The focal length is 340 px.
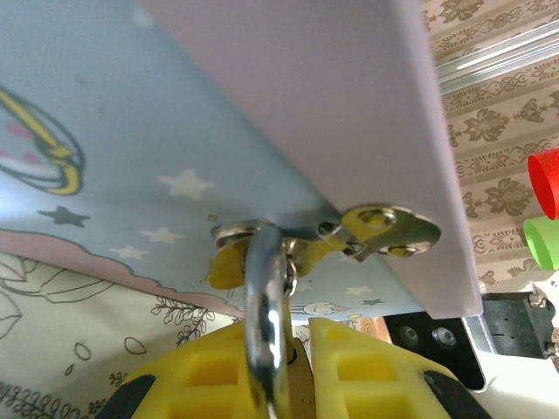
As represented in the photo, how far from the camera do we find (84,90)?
0.125 ft

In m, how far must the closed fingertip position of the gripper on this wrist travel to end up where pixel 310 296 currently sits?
0.01

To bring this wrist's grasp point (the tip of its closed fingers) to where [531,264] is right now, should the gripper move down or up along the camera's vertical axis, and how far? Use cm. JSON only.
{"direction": "down", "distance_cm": 5.3}

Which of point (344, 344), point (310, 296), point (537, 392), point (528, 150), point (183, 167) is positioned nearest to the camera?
point (183, 167)

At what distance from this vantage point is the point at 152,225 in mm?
61

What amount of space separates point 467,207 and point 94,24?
2.208 feet

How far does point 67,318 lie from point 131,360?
19 mm

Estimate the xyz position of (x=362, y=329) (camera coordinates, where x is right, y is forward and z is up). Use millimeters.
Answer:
(57, 239, -84)

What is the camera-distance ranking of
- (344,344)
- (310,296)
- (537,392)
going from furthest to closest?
(537,392) → (310,296) → (344,344)

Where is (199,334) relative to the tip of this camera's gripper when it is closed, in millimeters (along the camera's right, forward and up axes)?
(-27, 10, -4)

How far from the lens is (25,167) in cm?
4.7

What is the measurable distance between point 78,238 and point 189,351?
3.2cm

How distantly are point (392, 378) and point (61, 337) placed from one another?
0.221ft

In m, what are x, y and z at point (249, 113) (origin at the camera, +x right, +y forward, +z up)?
(-0.004, 0.041, 0.011)

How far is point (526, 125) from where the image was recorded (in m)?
0.59

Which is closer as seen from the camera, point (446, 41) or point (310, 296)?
point (310, 296)

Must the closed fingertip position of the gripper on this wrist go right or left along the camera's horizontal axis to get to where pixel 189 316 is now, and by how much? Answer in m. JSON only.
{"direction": "left", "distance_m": 0.030}

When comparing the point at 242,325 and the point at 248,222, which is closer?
the point at 248,222

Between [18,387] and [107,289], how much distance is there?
0.02m

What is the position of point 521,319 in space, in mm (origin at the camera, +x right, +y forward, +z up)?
(87, 123, -40)

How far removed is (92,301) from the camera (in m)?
0.08

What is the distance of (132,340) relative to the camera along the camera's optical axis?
0.08 meters

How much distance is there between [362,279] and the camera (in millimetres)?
89

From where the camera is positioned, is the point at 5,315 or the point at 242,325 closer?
the point at 5,315

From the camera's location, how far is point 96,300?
0.08 meters

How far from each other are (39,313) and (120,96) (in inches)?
2.11

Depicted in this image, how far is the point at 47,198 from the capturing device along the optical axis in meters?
0.05
